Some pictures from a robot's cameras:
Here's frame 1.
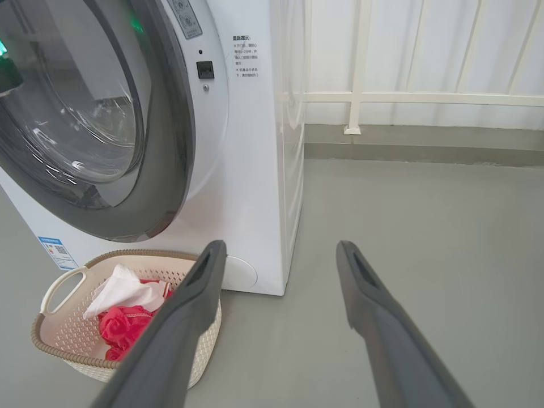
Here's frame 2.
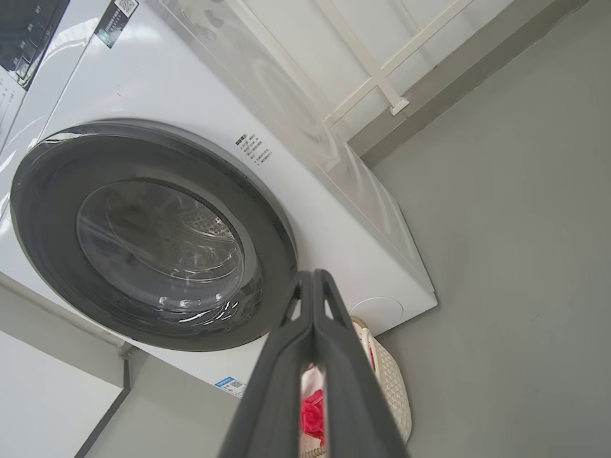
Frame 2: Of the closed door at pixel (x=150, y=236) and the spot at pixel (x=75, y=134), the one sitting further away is the closed door at pixel (x=150, y=236).
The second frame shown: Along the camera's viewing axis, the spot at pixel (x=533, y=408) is 41.5 centimetres out.
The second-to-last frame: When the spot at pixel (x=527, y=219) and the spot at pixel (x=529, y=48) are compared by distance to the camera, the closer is the spot at pixel (x=527, y=219).
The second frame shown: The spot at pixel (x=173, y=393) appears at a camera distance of 125.7 centimetres.
